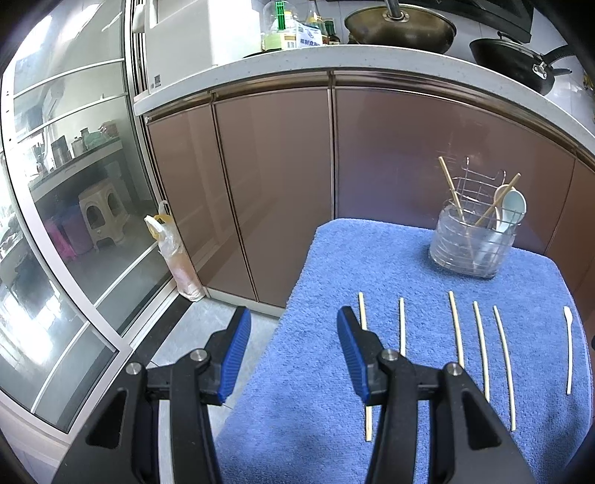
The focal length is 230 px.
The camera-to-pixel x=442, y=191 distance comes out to 0.361m.
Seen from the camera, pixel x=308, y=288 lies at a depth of 0.326m.
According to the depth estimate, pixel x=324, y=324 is 0.275m from the camera.
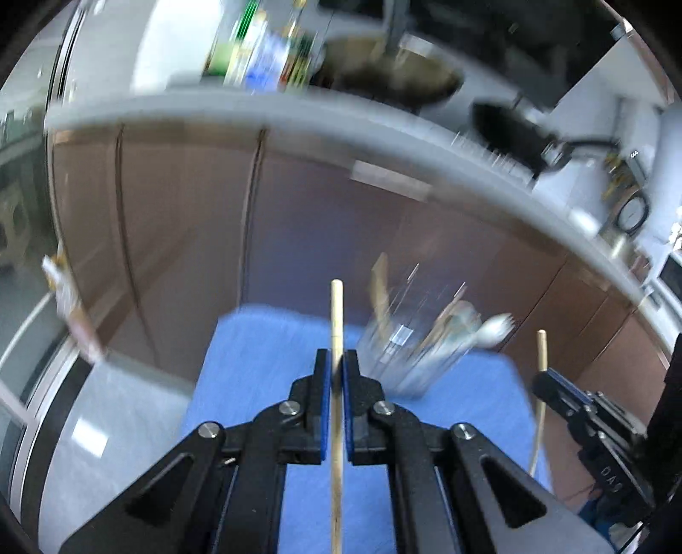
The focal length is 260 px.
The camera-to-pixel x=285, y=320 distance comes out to 0.440m.
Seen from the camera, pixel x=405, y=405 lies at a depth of 0.361m.
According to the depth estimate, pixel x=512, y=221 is 0.340m from the camera.
